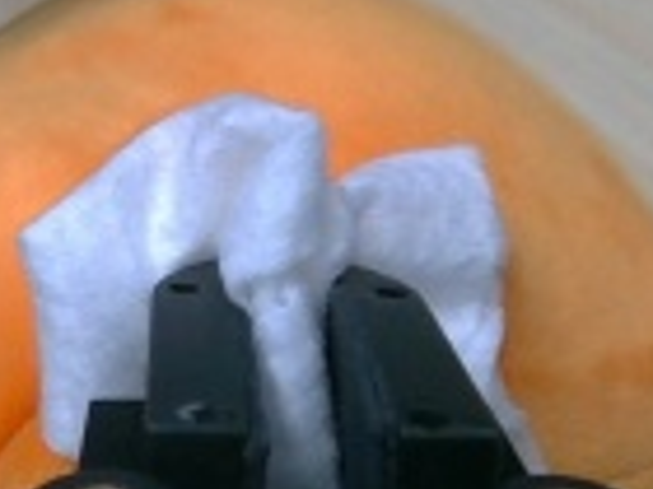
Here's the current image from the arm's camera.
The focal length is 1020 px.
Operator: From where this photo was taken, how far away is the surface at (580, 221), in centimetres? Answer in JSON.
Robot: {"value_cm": 12.6}
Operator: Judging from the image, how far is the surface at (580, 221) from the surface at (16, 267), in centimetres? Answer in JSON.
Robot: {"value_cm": 6.6}
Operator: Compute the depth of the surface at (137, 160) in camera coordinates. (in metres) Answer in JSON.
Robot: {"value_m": 0.099}
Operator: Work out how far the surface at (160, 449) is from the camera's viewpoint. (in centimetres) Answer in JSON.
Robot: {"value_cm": 7.1}
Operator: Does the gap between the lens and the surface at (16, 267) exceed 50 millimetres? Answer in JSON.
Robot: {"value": true}
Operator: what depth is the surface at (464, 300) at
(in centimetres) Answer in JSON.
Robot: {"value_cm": 11.2}
